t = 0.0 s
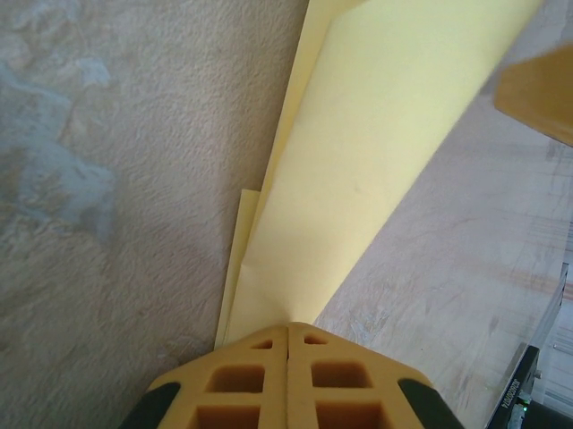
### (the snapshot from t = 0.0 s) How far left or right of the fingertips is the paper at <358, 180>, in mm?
18 millimetres to the right.

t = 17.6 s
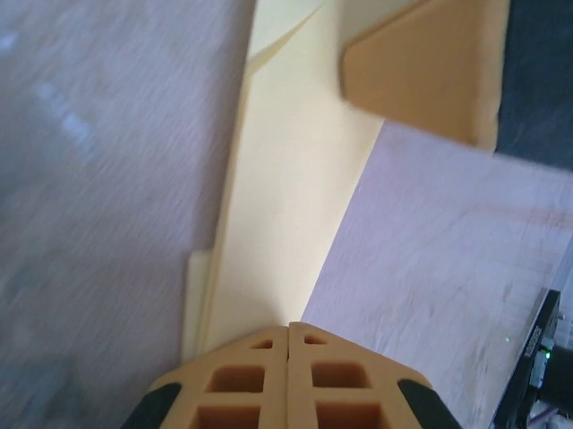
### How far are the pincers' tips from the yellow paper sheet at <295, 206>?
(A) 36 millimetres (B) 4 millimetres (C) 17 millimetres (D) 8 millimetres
A

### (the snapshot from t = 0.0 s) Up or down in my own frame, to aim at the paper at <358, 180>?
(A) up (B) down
A

